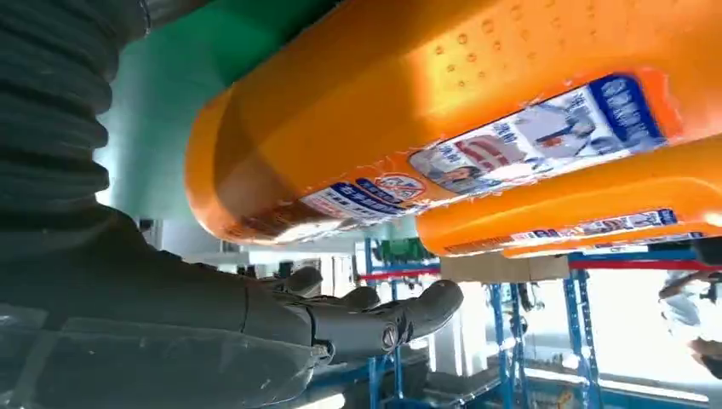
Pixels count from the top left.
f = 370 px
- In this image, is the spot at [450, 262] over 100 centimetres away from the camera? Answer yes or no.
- No.
